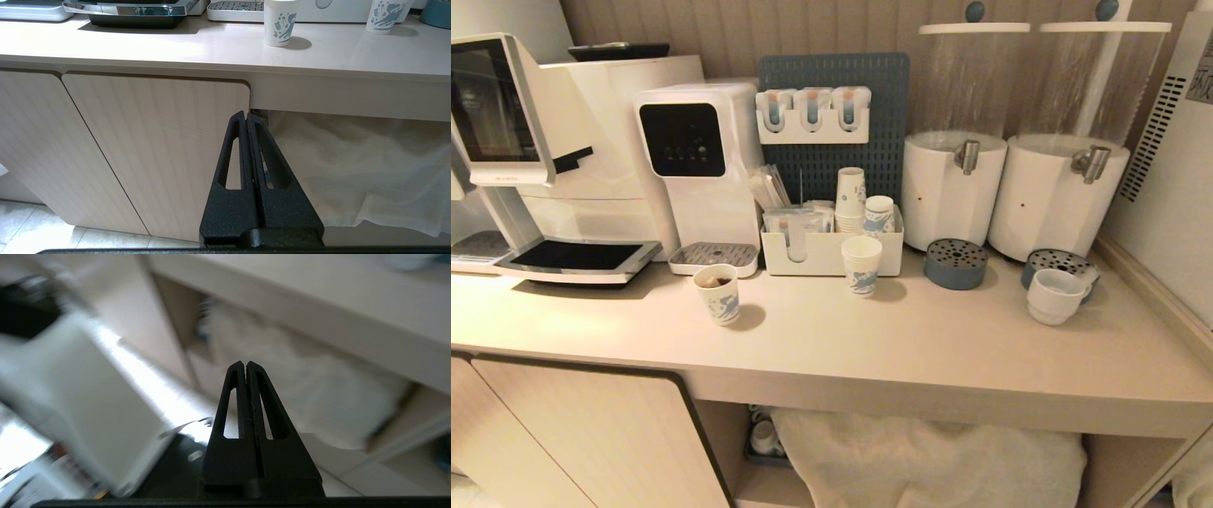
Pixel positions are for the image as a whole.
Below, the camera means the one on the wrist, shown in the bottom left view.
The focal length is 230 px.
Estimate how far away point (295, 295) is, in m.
0.428
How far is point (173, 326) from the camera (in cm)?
89.1
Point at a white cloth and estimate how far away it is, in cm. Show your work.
Position in the image: (309, 394)
Edges: (209, 345), (388, 420)
Apparent size = √((388 − 209)² + (420 − 345)²) = 194 px
Real size ≈ 64.8 cm
Distance = focal length × real size / apparent size = 230 × 64.8 / 194 = 76.8 cm
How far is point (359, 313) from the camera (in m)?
0.375
